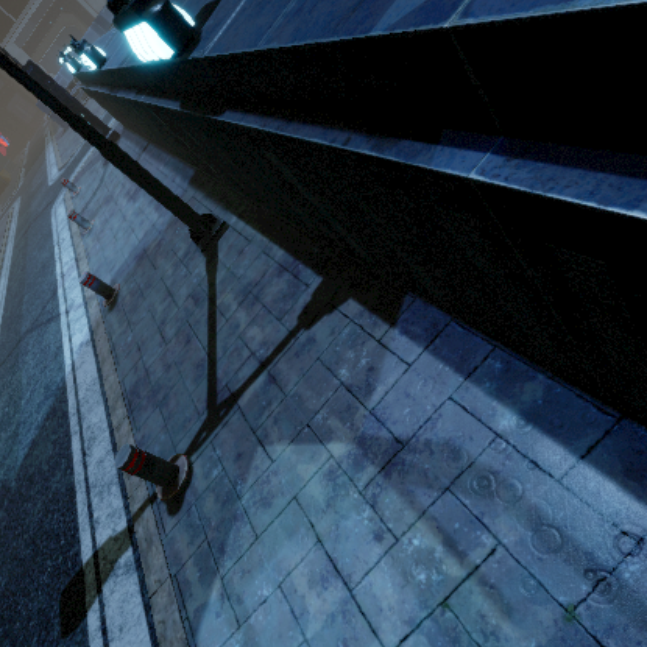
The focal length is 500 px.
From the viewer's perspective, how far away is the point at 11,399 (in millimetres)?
9535

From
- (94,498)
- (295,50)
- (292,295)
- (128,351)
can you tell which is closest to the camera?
(295,50)

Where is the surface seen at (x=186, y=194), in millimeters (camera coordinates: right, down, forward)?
(-2416, -2199, 8803)

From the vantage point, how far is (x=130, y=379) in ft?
20.9

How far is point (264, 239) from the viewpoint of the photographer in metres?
5.96

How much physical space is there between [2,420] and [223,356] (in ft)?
22.5

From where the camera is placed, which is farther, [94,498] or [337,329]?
[94,498]

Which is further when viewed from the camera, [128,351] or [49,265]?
[49,265]

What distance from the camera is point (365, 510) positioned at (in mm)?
3068

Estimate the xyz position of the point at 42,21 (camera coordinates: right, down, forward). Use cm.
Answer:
(-2688, -2843, 4896)

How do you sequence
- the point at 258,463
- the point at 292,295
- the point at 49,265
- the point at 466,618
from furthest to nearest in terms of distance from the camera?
the point at 49,265 > the point at 292,295 > the point at 258,463 > the point at 466,618

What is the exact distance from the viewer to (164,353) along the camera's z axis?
6.11 metres

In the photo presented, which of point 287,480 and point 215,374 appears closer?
point 287,480

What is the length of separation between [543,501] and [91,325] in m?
8.18

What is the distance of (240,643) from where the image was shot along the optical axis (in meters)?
3.08

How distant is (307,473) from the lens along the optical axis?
11.6 feet

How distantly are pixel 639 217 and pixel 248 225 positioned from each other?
18.6 ft

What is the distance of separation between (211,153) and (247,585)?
4.41m

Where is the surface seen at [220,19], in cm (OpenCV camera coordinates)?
(-68, -193, 341)

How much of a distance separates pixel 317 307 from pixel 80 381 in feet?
16.1

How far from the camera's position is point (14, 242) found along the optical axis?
70.8 ft

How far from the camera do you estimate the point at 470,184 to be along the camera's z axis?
1.57 metres

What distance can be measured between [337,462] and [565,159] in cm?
255
